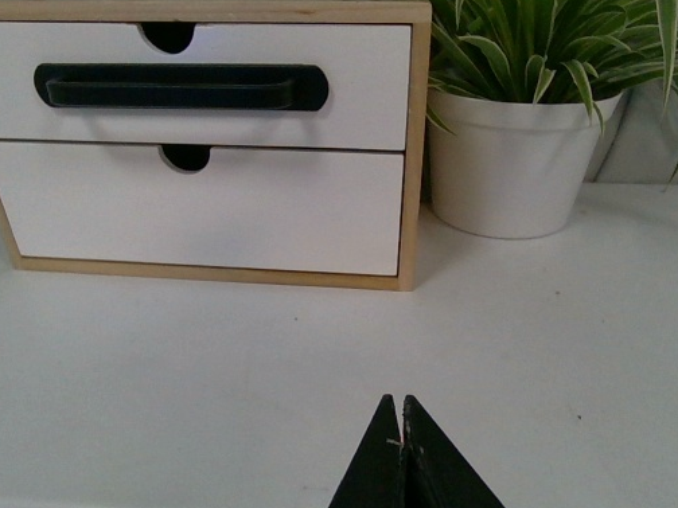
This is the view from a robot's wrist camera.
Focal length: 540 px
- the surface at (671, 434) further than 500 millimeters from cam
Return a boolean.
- false
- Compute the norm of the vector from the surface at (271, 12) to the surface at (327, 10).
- Best guess: 35 millimeters.
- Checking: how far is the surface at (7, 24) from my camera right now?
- Roughly 363 millimeters.
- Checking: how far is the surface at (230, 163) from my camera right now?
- About 393 millimeters from the camera.
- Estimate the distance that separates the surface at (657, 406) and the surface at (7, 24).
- My estimate is 483 millimeters.
